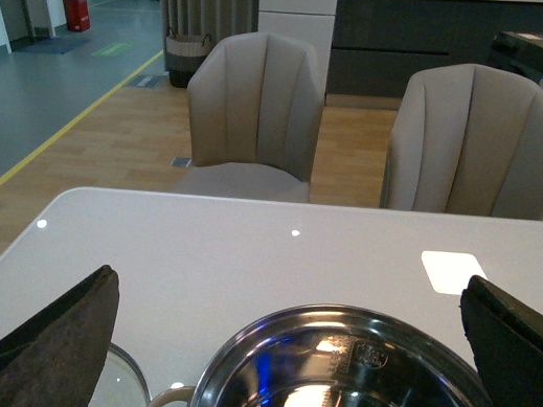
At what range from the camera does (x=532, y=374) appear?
8.1 cm

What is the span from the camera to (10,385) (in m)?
0.062

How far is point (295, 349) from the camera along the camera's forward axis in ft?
1.226

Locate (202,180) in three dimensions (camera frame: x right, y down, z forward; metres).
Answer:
(-0.250, -0.083, 1.495)

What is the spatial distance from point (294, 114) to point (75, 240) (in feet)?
3.031

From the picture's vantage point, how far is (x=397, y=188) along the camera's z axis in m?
1.173

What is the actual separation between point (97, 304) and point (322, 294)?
537mm

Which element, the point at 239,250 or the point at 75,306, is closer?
the point at 75,306

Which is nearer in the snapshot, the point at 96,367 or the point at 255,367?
the point at 96,367

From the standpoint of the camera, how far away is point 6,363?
0.065m

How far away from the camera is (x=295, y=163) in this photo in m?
1.505

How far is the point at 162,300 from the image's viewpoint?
0.572m

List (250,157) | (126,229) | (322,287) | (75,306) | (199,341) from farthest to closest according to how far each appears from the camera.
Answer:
(250,157) > (126,229) > (322,287) > (199,341) > (75,306)

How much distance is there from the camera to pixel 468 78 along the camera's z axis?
45.59 inches

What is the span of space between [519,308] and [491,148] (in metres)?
1.231

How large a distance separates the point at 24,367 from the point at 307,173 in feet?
4.724

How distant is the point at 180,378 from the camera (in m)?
0.463

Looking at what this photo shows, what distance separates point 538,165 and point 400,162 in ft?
1.154

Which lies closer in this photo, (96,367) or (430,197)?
(96,367)

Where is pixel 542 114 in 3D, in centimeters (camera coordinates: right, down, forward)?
(69.6, -22.9, 109.7)

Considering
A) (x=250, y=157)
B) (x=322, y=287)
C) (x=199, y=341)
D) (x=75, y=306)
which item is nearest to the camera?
(x=75, y=306)

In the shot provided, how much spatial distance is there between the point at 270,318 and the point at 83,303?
0.996ft

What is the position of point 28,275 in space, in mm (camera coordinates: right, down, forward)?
(-359, 107, 598)
